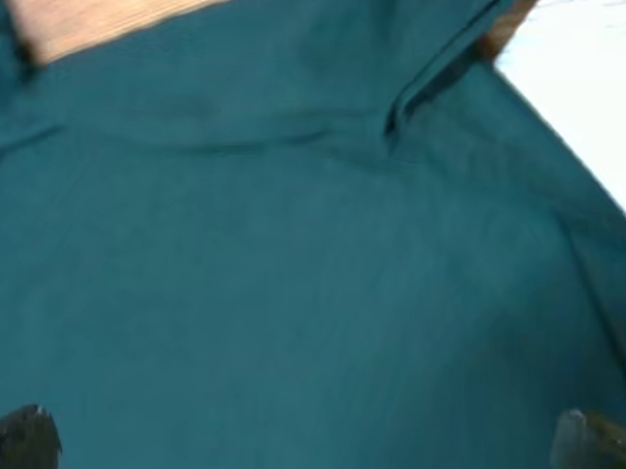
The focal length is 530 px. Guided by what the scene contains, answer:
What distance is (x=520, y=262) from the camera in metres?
0.244

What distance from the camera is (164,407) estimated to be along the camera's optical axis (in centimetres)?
33.1

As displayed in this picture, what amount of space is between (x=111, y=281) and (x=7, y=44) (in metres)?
0.201

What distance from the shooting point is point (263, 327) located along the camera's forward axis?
30.2 cm

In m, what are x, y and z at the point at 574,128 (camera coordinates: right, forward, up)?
(0.116, 0.236, 0.047)

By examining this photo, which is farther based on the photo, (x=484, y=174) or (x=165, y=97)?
(x=165, y=97)

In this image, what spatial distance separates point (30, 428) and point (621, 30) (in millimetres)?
260

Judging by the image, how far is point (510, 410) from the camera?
24.3cm

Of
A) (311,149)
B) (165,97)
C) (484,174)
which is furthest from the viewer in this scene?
(165,97)

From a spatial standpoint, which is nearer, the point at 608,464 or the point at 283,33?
the point at 608,464

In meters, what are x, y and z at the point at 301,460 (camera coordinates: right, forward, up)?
(-0.006, 0.289, -0.124)

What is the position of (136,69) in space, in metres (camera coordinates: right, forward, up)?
(-0.117, 0.349, 0.109)

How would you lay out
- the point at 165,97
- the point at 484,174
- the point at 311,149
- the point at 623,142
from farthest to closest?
the point at 165,97 > the point at 311,149 > the point at 484,174 > the point at 623,142

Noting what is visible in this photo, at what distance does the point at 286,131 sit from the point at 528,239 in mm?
140

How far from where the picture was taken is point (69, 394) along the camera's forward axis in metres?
0.369

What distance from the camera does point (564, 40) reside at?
9.43 inches

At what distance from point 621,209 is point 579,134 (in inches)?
1.48

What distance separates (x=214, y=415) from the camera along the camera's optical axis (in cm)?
31.5

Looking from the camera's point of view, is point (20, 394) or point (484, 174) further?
point (20, 394)

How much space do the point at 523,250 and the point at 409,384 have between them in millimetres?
86

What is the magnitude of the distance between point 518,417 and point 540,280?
6.4cm

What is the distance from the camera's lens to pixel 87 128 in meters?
0.369

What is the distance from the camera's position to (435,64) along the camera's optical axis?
0.264m
